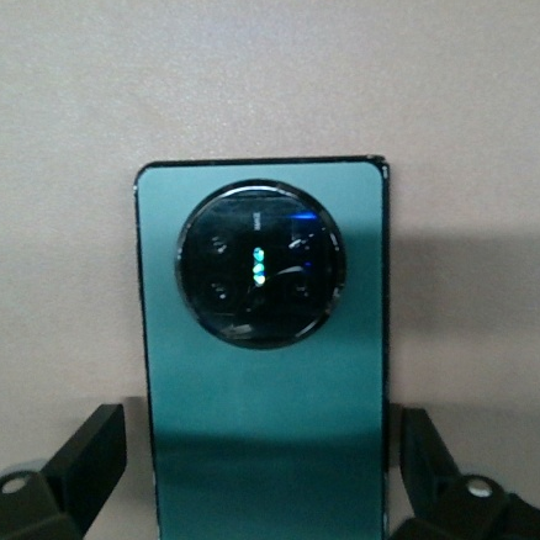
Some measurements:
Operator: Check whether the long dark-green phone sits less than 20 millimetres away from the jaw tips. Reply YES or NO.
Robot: NO
